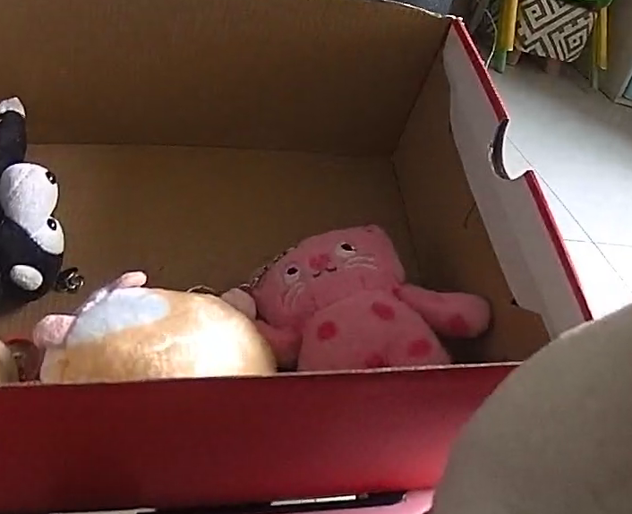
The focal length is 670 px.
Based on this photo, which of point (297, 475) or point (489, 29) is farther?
point (489, 29)

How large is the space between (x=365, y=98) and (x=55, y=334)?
0.792 ft

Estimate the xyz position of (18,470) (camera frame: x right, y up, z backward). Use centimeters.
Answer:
(-11.1, -7.0, -21.7)

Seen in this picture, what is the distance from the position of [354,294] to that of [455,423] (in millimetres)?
89

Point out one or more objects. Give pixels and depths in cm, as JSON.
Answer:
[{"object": "red cardboard box", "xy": [135, 427], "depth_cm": 20.4}, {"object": "orange-and-white plush", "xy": [152, 338], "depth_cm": 24.2}, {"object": "pink plush cat", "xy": [358, 301], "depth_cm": 30.4}]

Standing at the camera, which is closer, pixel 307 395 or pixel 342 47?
pixel 307 395

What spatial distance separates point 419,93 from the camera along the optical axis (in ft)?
1.33

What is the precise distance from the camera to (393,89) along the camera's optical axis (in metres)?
0.40

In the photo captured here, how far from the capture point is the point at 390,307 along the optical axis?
304mm

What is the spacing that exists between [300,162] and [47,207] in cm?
17.6

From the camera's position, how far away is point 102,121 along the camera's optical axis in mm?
389

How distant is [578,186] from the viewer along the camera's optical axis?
1249 mm

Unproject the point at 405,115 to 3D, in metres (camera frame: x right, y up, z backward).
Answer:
(0.054, 0.091, -0.419)

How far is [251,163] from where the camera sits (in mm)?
418

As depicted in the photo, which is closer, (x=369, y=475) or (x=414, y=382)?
(x=414, y=382)

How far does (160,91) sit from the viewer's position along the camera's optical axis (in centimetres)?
38.0

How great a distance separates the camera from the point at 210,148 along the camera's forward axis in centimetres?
41.9

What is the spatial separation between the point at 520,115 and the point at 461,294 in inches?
50.44
